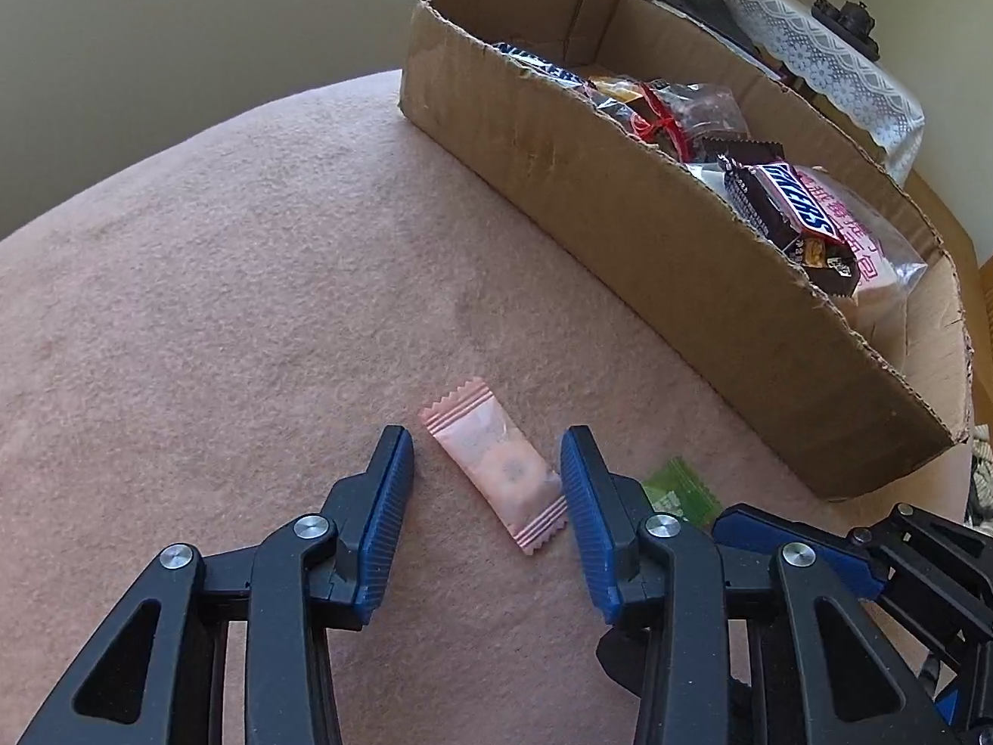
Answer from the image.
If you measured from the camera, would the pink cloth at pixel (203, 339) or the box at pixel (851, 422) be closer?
The box
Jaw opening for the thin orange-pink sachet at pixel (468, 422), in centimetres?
2 centimetres
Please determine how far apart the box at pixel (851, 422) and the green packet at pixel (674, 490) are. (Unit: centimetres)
6 centimetres
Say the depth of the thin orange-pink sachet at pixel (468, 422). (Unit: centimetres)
13 centimetres
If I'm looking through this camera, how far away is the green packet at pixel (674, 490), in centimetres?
13 centimetres
